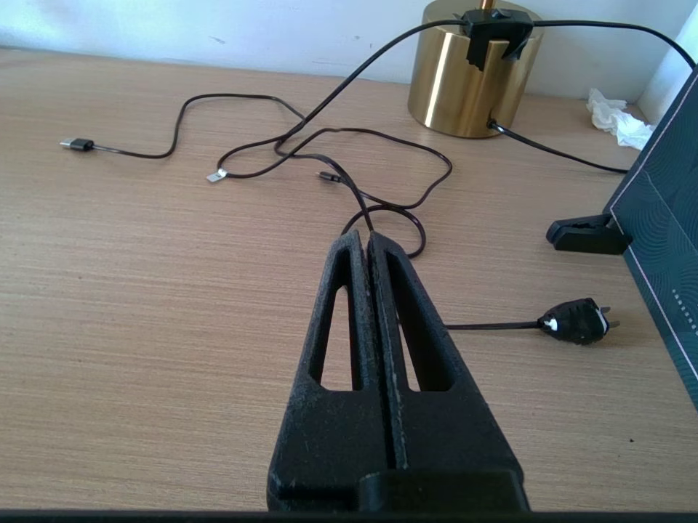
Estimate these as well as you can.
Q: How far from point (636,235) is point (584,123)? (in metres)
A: 0.211 metres.
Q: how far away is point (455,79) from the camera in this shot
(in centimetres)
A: 47.1 centimetres.
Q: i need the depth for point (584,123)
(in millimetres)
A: 557 millimetres.
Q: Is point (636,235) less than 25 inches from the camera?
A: Yes.
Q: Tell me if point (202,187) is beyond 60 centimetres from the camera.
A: No.
